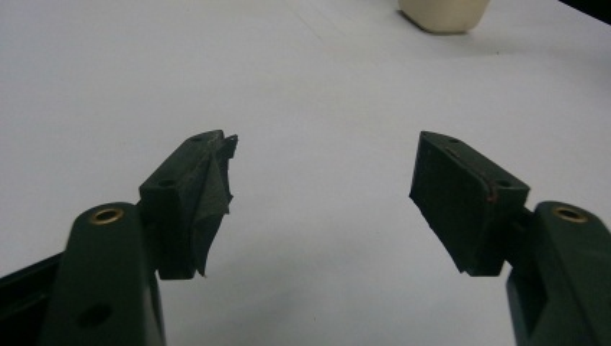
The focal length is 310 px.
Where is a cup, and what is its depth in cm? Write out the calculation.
Location: (443, 15)
Edges: (407, 17), (480, 17)
Size in pixels = 480 - 407 = 73 px
True size ≈ 8.3 cm
Depth = focal length × true size / size in pixels = 310 × 8.3 / 73 = 35.2 cm
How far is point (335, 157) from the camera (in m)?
0.20
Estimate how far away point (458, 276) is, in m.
0.15
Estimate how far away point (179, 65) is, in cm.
23.8
